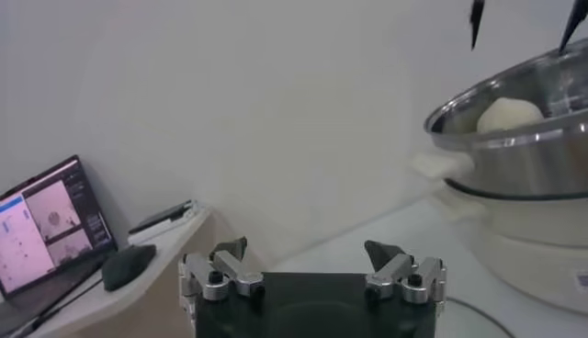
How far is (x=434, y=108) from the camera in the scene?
2.093ft

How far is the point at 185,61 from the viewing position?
2.150ft

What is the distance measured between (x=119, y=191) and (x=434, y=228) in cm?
71.9

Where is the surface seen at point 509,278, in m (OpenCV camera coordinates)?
(0.260, 0.132, 0.363)

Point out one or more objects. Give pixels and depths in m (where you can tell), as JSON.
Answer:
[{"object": "laptop screen", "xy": [50, 230], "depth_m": 0.745}, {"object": "small label", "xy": [581, 279]}]

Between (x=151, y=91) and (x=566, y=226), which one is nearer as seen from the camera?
(x=566, y=226)

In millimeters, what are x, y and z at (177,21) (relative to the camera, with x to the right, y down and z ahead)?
(-251, -317, 639)

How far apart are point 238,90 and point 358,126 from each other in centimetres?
27.4

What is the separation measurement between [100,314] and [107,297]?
3.2 cm

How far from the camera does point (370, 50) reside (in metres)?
0.620

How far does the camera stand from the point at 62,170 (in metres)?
0.722

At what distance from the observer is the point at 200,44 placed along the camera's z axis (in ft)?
2.117

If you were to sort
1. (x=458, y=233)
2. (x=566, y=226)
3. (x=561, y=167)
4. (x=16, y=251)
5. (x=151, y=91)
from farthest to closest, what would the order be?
(x=16, y=251)
(x=151, y=91)
(x=458, y=233)
(x=566, y=226)
(x=561, y=167)

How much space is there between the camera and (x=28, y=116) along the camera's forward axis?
2.350 feet

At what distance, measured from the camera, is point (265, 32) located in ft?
2.063

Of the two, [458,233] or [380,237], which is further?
[380,237]

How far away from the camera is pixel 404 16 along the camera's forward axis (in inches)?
23.54

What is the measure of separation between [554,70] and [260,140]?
1.692 ft
